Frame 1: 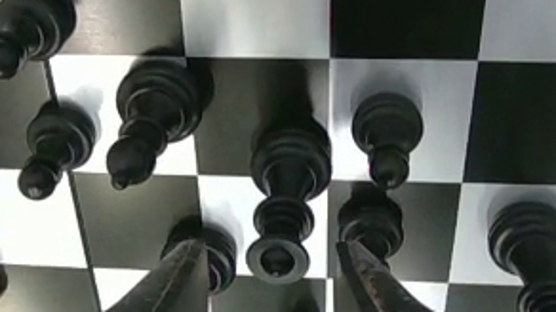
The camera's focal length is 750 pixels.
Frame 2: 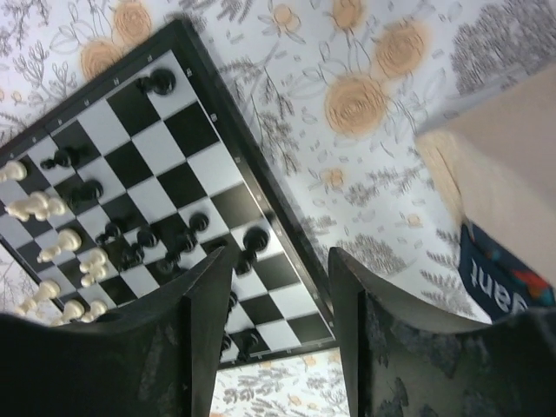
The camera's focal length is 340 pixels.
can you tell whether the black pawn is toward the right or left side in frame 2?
Left.
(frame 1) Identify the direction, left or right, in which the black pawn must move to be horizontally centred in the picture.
Left.
